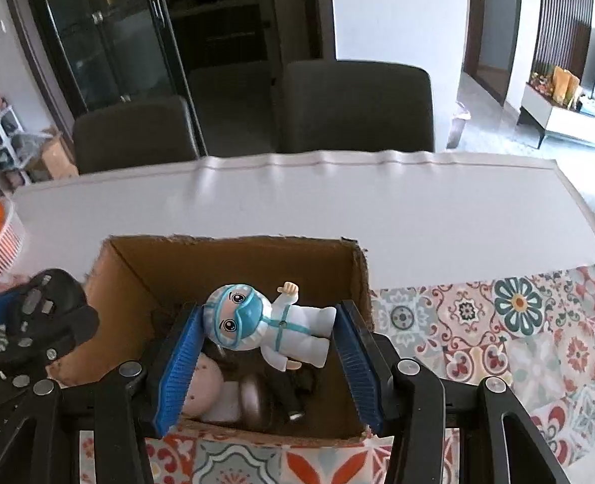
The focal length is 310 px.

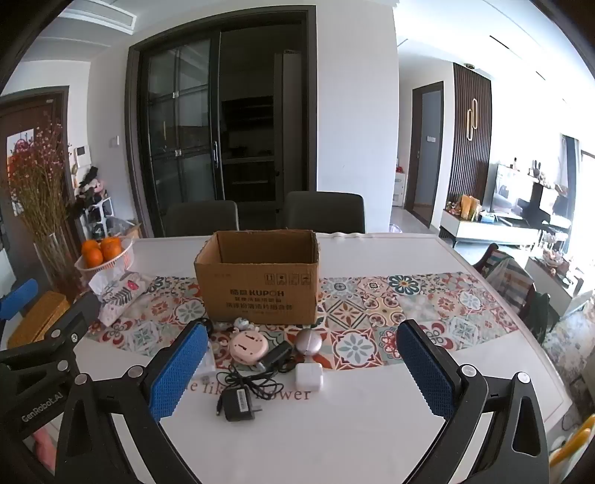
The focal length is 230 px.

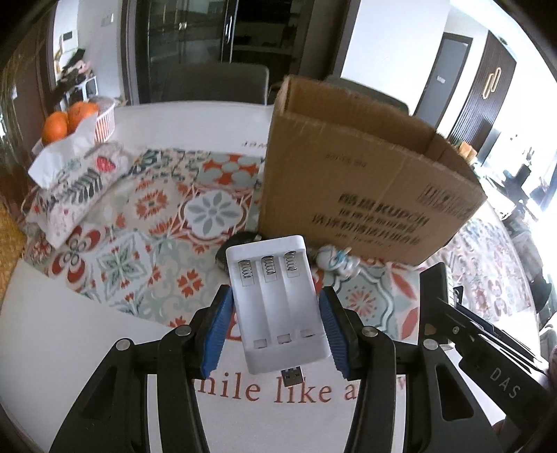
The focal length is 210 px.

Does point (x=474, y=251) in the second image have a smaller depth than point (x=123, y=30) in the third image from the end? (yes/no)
no
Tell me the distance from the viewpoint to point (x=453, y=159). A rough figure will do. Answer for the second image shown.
around 212 centimeters
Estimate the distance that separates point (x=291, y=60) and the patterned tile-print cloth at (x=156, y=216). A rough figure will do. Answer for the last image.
around 157 centimeters
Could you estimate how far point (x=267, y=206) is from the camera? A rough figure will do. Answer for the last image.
around 20 centimeters
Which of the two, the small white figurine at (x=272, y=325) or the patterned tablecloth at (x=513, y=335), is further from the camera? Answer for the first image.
the patterned tablecloth
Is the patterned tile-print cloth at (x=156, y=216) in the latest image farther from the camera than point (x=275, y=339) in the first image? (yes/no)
yes
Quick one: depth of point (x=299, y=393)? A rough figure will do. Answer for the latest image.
around 15 centimeters
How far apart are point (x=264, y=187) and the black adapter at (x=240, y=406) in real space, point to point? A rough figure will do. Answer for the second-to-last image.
around 325 centimeters
